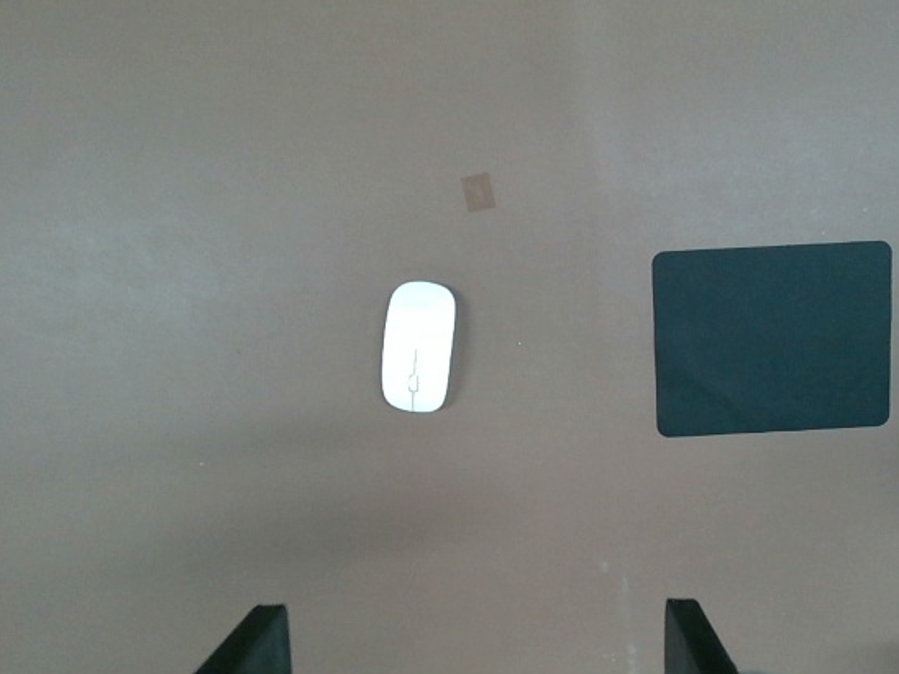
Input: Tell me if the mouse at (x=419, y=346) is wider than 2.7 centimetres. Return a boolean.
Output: true
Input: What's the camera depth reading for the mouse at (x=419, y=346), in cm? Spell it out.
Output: fifty-five centimetres
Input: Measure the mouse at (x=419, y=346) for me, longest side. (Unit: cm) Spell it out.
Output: eleven centimetres
